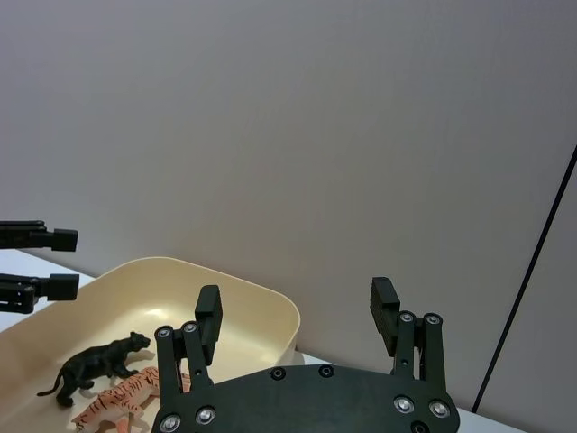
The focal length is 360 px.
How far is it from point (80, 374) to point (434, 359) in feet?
1.200

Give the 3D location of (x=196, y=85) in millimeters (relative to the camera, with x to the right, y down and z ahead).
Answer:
(-100, -141, 379)

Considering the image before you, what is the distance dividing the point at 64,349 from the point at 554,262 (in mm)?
507

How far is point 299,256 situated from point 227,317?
0.128 m

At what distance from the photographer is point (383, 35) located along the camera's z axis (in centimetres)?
30.5

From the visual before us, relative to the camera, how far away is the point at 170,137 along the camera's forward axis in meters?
0.412

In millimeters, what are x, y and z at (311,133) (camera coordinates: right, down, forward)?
(21, -82, 354)

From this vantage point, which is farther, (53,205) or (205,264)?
(53,205)

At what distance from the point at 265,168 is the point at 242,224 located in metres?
0.077

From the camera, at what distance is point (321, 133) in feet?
1.151

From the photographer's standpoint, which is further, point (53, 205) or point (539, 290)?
point (53, 205)

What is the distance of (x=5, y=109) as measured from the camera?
0.487 m

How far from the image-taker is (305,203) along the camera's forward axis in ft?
1.252

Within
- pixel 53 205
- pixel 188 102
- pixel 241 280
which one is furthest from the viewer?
pixel 53 205

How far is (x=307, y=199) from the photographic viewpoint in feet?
1.245

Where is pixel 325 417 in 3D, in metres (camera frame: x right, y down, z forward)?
(0.010, 0.058, 0.102)

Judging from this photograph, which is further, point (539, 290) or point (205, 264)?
point (205, 264)

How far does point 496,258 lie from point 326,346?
0.219 meters

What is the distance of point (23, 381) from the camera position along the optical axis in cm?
35.3

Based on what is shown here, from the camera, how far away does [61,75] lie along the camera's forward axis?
0.436 m

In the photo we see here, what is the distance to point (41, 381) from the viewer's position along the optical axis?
36.5 centimetres

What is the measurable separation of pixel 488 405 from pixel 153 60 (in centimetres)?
52.8

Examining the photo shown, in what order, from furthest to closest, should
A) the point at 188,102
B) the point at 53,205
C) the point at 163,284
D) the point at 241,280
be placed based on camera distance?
the point at 53,205
the point at 163,284
the point at 241,280
the point at 188,102
